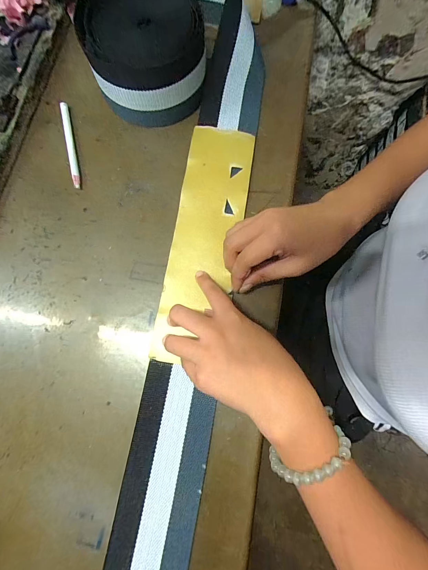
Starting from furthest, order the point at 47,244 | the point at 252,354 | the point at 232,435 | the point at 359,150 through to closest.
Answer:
the point at 359,150
the point at 47,244
the point at 232,435
the point at 252,354

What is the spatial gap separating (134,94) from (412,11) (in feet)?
1.269

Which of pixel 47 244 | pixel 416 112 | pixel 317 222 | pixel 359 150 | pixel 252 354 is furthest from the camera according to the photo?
pixel 359 150

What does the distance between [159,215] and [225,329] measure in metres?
0.168

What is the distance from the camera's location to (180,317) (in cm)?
23.5

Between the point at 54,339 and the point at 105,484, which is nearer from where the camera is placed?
the point at 105,484

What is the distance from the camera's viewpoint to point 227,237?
0.264 m

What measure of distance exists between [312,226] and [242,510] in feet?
0.878

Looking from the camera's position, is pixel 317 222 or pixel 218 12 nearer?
pixel 317 222

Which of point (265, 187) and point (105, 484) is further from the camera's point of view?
point (265, 187)

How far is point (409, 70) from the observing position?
0.429 meters

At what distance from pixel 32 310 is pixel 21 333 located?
26 millimetres

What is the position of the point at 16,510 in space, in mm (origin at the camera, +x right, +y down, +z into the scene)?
(-185, 211, 254)

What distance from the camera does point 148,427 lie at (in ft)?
0.877

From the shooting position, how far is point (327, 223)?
0.241 m

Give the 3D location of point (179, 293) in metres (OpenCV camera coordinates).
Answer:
(-0.038, 0.009, 0.295)

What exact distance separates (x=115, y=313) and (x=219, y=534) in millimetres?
231

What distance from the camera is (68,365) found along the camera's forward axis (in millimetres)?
281

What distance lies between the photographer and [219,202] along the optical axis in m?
0.314

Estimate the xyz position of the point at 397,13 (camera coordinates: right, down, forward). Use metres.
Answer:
(0.248, -0.365, 0.365)

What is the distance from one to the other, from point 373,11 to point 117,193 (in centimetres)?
42.7

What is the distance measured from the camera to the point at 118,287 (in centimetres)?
29.8

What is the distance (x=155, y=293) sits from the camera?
0.296m
